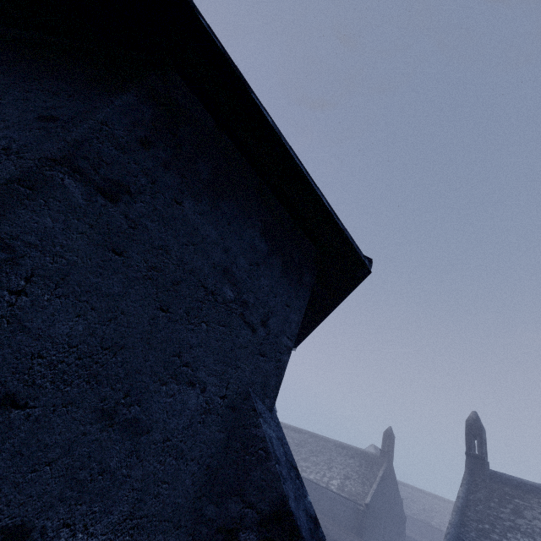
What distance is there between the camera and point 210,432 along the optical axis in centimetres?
243

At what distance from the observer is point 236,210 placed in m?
2.99

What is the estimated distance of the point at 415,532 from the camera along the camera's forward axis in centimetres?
6056

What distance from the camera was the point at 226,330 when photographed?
8.84 feet

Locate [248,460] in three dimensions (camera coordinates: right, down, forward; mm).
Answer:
(-191, 1683, 2398)

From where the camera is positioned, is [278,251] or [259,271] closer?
[259,271]

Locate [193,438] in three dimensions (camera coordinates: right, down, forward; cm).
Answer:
(-65, 144, 231)

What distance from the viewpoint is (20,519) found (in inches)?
59.9

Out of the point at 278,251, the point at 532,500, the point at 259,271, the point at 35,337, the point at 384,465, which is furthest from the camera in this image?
the point at 384,465

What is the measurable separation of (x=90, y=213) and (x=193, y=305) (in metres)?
1.08

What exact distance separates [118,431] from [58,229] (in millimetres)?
1463

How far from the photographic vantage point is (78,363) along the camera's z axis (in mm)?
1800

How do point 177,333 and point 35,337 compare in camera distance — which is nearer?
point 35,337

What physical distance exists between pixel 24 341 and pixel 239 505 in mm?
2027

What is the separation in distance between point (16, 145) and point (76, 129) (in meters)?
0.39

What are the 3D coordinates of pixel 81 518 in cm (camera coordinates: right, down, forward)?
(-120, 157, 171)

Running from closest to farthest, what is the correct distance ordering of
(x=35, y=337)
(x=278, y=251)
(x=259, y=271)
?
(x=35, y=337) < (x=259, y=271) < (x=278, y=251)

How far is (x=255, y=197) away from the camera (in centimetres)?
325

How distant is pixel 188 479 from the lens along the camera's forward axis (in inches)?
88.2

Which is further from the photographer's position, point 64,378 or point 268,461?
point 268,461

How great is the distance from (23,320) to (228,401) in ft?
5.74

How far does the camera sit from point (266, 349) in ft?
10.1

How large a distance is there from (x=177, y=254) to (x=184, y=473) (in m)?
1.83
